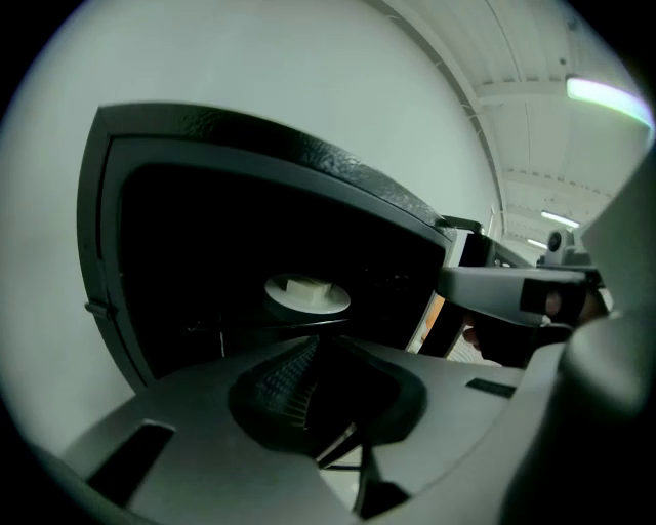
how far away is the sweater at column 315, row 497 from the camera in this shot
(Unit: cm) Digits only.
not in the image

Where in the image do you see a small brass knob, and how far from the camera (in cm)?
not in view

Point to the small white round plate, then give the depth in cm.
column 336, row 300, 25.8 centimeters

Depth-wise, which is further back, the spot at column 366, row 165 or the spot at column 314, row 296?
spot at column 314, row 296

